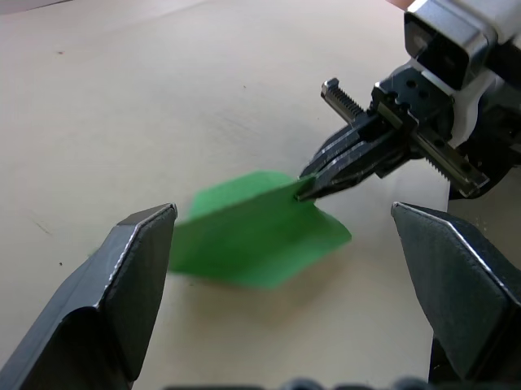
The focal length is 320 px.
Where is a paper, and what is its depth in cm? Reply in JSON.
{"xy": [248, 235], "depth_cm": 18.0}
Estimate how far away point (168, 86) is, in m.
0.256
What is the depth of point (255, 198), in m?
0.168
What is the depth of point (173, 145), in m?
0.220
